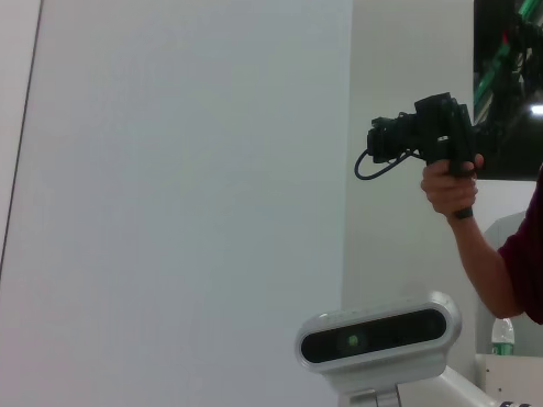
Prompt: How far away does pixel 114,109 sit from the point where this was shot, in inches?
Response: 32.1

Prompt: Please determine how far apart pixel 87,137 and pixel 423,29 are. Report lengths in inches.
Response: 54.9

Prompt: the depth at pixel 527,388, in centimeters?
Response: 173.4

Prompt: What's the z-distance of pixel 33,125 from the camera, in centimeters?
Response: 80.5

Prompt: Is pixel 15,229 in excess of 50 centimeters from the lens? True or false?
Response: true

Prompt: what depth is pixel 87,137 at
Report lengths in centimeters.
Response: 80.5

